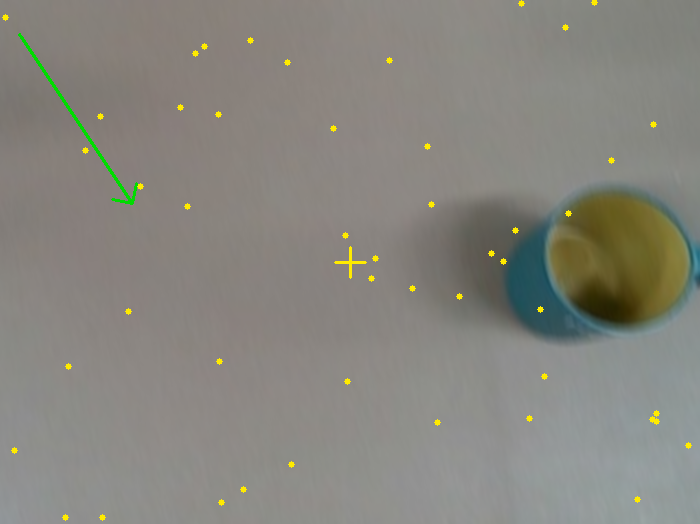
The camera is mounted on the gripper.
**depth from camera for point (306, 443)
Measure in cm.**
54.5 cm

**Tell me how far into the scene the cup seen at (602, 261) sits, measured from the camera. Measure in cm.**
57.9 cm

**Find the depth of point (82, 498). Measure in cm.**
52.6 cm

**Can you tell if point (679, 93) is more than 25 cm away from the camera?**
yep

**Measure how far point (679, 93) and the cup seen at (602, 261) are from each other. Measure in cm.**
13.7 cm

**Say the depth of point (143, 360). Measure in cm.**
54.5 cm

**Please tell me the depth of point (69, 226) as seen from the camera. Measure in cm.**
55.6 cm

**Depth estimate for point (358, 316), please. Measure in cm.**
56.2 cm

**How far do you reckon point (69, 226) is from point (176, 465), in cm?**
17.3 cm

